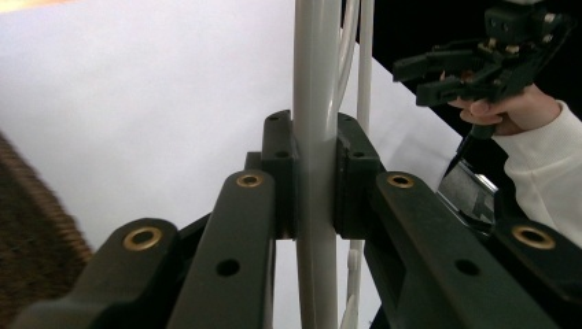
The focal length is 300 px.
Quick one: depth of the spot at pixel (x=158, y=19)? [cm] 39.7 centimeters or so.
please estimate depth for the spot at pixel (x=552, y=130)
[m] I'd estimate 0.336 meters.
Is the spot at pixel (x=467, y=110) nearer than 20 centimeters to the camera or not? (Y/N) N
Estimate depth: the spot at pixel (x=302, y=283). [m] Maybe 0.103 meters.
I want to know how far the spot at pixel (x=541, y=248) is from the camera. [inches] Approximately 2.4 inches.
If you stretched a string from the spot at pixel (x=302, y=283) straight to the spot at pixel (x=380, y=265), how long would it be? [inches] 1.4 inches or so.
